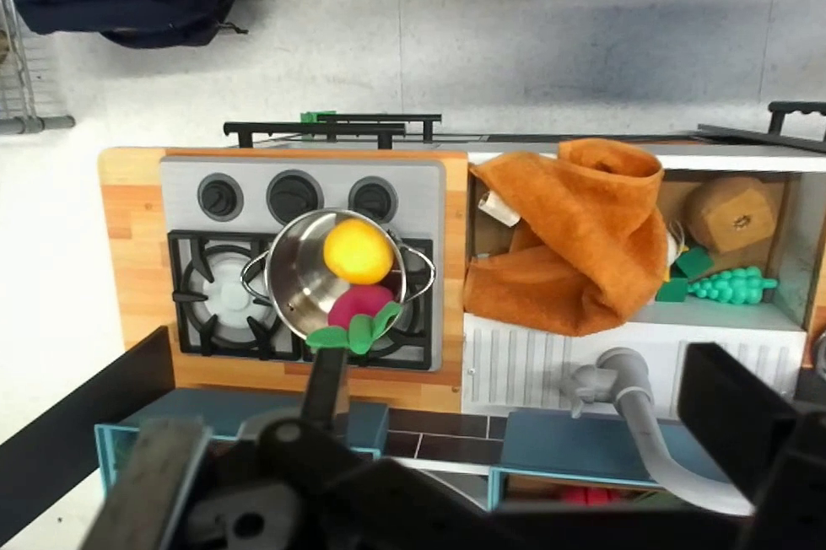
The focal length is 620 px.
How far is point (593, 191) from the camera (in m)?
0.570
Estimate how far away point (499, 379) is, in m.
0.638
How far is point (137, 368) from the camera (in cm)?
66.6
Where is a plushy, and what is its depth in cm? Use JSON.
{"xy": [359, 305], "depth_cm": 54.9}
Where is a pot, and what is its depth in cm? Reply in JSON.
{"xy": [299, 274], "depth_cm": 58.6}
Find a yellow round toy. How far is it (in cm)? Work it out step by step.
Position in the image: (359, 252)
Edge pixels: (327, 236), (389, 270)
Apparent span = sqrt((389 - 327)**2 + (270 - 236)**2) = 71 px
Physical span ~ 6.2 cm
Depth = focal length * physical span / apparent span = 620 * 6.2 / 71 = 54.1 cm
